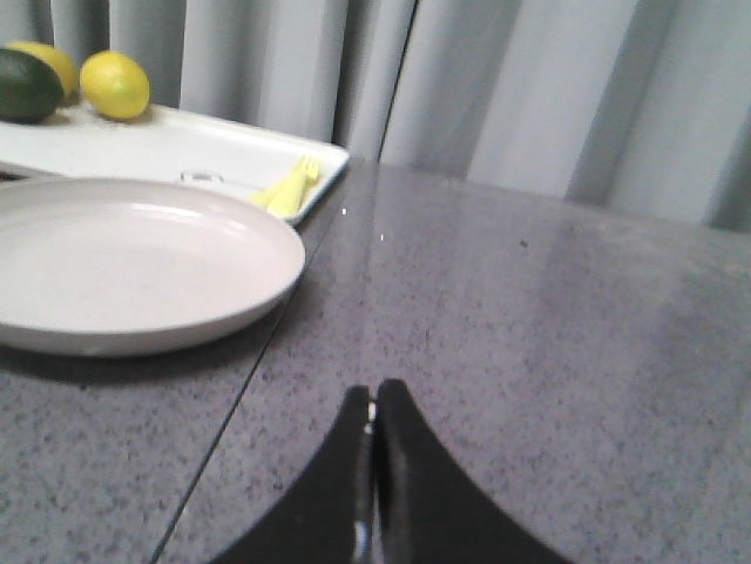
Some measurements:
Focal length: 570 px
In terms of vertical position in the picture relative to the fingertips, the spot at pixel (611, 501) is further down.
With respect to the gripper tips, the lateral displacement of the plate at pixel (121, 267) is 15.0cm to the left.
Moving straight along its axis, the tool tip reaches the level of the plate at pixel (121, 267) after 22.6cm.
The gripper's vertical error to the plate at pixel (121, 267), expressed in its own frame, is 4.8cm down.
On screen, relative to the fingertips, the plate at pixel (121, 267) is higher.
